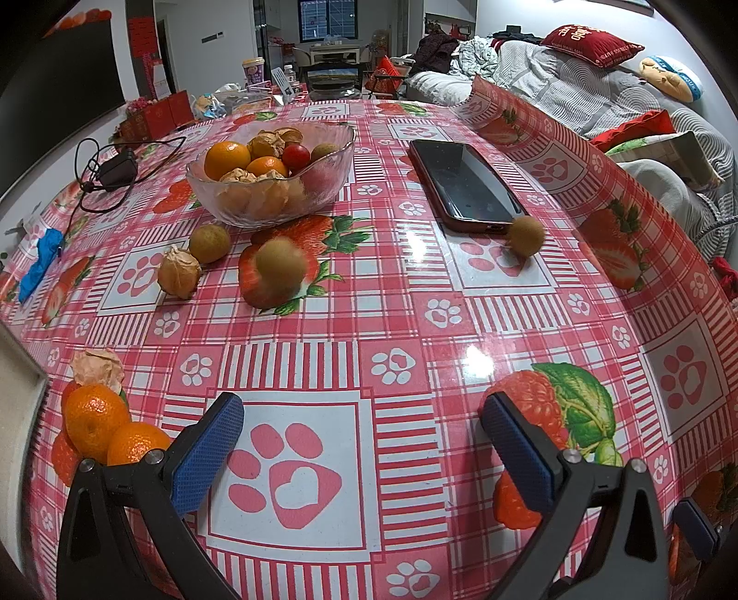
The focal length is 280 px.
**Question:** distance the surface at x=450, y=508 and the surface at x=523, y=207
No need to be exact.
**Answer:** approx. 8 inches

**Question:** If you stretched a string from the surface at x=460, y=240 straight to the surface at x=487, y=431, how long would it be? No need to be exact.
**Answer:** approx. 5 inches

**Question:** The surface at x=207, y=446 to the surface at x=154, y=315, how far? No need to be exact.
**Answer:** approx. 4 inches

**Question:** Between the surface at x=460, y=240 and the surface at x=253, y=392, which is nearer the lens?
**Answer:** the surface at x=253, y=392

